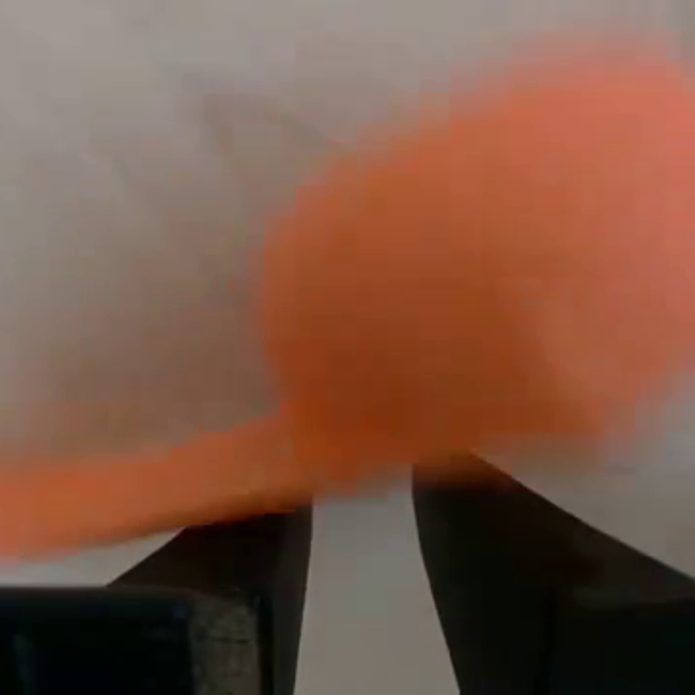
Q1. What distance is the handle near (66, 491) from the robot's fingertips? Use millimetres. Leave out the unit.
A1. 53

Q2. How far must I push the gripper forward so the fingertips line up with the orange cup near (528, 273)? Use millimetres. Leave out the unit.
A2. 6

Q3. To aim at the orange cup near (528, 273), where should the TCP go, across and up or down? Use millimetres.
A3. right by 28 and up by 32

